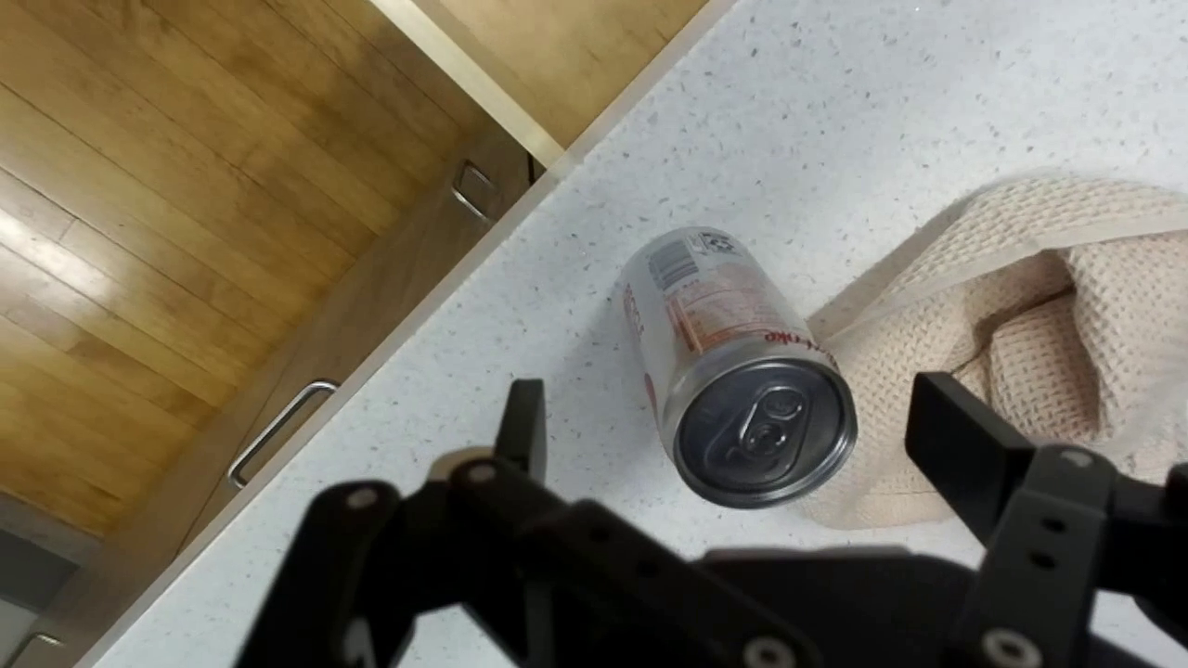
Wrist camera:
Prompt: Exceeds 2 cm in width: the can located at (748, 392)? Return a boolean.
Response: True

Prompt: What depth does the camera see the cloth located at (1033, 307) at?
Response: 27.8 cm.

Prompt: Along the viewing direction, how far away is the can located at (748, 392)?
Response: Close to 18.2 cm.

